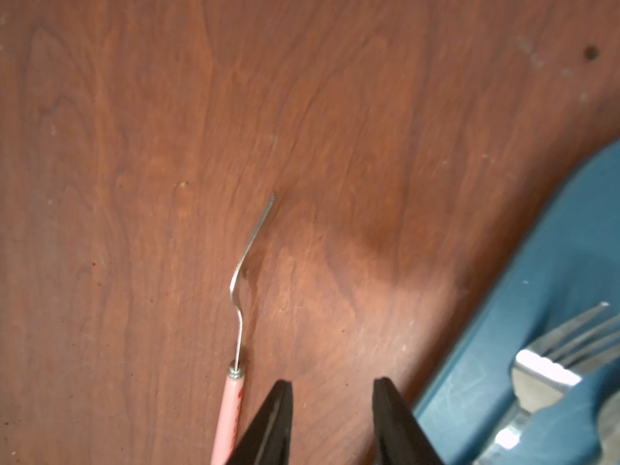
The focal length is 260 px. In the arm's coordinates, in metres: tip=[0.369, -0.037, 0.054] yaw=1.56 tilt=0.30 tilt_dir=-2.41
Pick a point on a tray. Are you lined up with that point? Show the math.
Tray: pixel (618, 244)
Spot straight below the gripper: (353, 320)
Gap right in the image ≈ 0.101 m
Gap up in the image ≈ 0.044 m
Image right, in the arm's axes = (cos(yaw), sin(yaw)) = (cos(1.56), sin(1.56)) = (0.011, 1.000)
Image up, in the arm's axes = (-sin(yaw), cos(yaw)) = (-1.000, 0.011)
Move = gap right * image right + gap up * image up = 0.101 * (0.011, 1.000) + 0.044 * (-1.000, 0.011) = (-0.043, 0.101) m
Target = tip + move = (0.369, -0.037) + (-0.043, 0.101) = (0.326, 0.064) m
Distance to move = sqrt((-0.043)^2 + 0.101^2) = 0.110 m
Lined up (within 0.02 m)? 0.110 >= 0.02, so no
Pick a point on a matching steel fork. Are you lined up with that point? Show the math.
Matching steel fork: pixel (551, 365)
Spot straight below the gripper: (353, 320)
Gap right in the image ≈ 0.086 m
Gap up in the image ≈ -0.005 m
Image right, in the arm's axes = (cos(yaw), sin(yaw)) = (cos(1.56), sin(1.56)) = (0.011, 1.000)
Image up, in the arm's axes = (-sin(yaw), cos(yaw)) = (-1.000, 0.011)
Move = gap right * image right + gap up * image up = 0.086 * (0.011, 1.000) + (-0.005) * (-1.000, 0.011) = (0.006, 0.086) m
Target = tip + move = (0.369, -0.037) + (0.006, 0.086) = (0.375, 0.049) m
Distance to move = sqrt(0.006^2 + 0.086^2) = 0.086 m
Lined up (within 0.02 m)? 0.086 >= 0.02, so no
